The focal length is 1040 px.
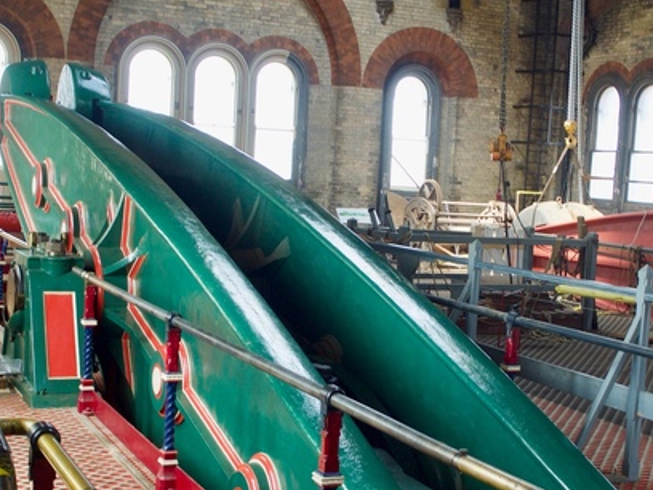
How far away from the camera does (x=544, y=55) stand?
16.6 m

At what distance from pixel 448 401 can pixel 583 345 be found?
16.0 ft

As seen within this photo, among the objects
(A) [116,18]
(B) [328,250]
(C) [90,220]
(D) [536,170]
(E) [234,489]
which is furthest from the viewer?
(D) [536,170]

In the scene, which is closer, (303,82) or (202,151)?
(202,151)

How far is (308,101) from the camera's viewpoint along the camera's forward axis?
15492 millimetres

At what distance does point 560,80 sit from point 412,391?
13.9 meters

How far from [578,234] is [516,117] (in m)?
6.57

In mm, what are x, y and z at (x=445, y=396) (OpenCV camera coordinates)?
(381, 484, 3301)

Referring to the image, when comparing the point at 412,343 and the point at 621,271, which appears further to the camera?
the point at 621,271

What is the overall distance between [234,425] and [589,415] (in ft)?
6.24

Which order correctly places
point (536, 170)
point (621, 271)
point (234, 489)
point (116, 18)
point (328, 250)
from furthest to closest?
point (536, 170)
point (116, 18)
point (621, 271)
point (328, 250)
point (234, 489)

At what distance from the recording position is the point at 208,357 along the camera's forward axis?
3.47m

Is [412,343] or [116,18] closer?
[412,343]

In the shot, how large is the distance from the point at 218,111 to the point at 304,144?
1362mm

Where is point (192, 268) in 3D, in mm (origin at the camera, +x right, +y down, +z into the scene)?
(-463, 82, 3644)

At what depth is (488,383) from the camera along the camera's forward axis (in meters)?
3.25

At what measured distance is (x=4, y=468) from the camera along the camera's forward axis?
1472 millimetres

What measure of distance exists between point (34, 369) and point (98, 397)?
0.32 m

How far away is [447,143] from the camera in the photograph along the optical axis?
16.3 m

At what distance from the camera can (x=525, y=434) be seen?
3.04m

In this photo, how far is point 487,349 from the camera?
6.12 meters

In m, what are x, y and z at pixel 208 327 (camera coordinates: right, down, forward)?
(-0.40, 0.28, 3.53)

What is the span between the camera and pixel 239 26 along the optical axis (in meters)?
15.0
